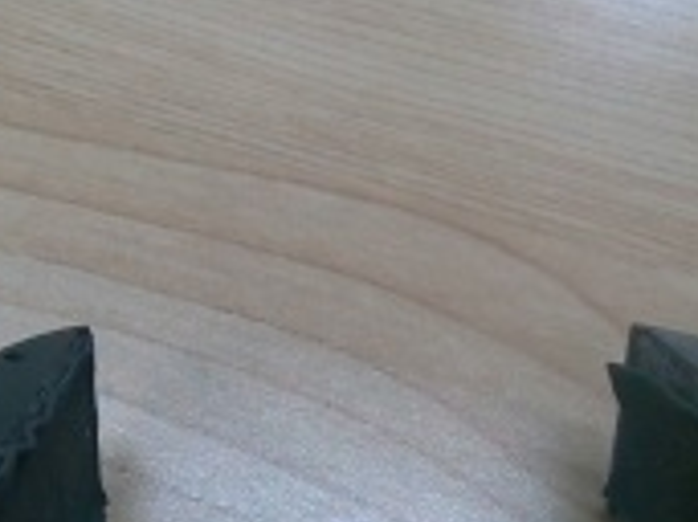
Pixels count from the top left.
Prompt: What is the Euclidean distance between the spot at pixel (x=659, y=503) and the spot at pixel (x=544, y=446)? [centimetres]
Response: About 3.0 cm.

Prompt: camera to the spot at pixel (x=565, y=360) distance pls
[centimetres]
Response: About 12.2 cm.

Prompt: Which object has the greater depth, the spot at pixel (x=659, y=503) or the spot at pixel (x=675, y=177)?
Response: The spot at pixel (x=675, y=177).

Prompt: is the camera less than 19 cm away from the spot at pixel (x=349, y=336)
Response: Yes.

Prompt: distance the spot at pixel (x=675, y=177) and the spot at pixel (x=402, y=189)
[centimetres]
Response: About 4.2 cm.

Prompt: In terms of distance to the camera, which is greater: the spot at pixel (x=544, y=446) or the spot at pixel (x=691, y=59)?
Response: The spot at pixel (x=691, y=59).

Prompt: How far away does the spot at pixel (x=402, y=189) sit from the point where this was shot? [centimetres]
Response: About 13.7 cm.

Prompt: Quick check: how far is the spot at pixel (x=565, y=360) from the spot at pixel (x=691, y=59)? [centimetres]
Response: About 6.4 cm.

